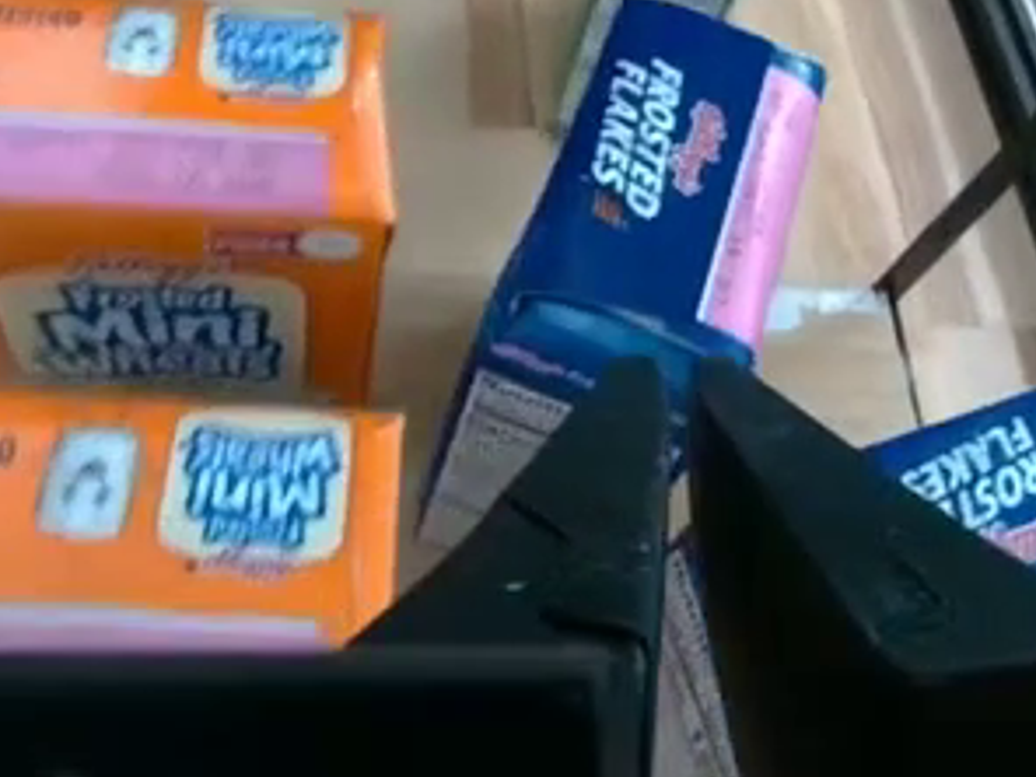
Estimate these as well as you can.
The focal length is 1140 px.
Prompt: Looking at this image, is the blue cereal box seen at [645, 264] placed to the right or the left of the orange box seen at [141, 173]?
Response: right

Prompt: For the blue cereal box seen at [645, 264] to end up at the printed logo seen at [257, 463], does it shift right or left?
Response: left

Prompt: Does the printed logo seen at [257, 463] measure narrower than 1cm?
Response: no

